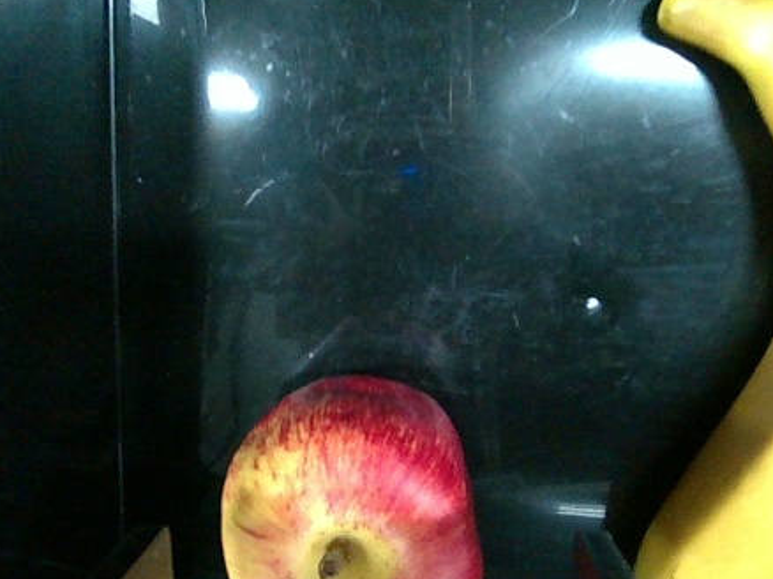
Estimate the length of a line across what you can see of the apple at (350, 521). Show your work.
Physical size ≈ 6.2 cm
Endpoints: (222, 541), (474, 503)
Apparent size = √((474 - 222)² + (541 - 503)²) = 255 px
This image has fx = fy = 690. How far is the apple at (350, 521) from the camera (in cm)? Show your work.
Distance = focal length · physical size / apparent size = 690 · 6.2 / 255 = 16.8 cm
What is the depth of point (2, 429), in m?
0.166
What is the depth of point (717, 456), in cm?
20.2
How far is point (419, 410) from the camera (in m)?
0.187
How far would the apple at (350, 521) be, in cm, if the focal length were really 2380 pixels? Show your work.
Distance = focal length · physical size / apparent size = 2380 · 6.2 / 255 = 57.9 cm
